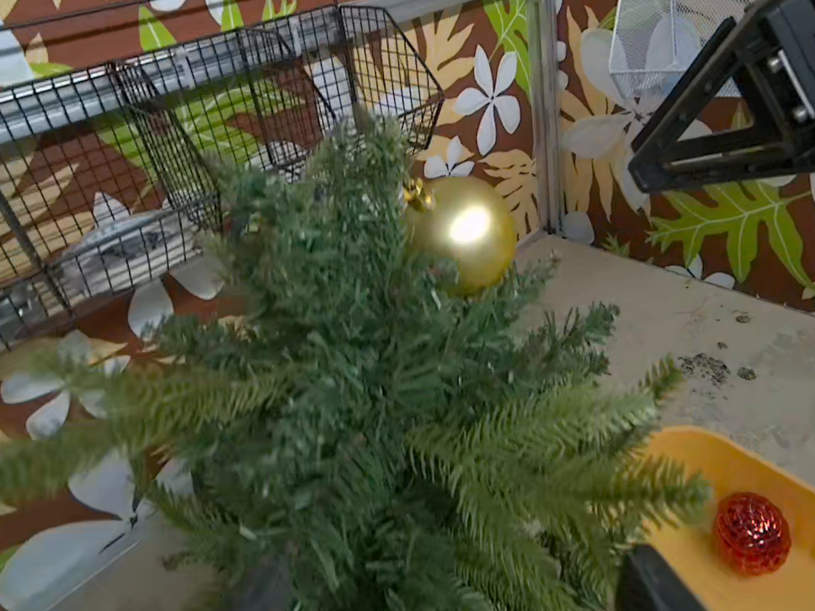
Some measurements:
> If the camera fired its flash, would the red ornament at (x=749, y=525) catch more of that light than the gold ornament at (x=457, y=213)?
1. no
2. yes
1
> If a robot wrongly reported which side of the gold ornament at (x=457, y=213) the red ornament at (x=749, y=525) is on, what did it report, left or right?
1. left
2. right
1
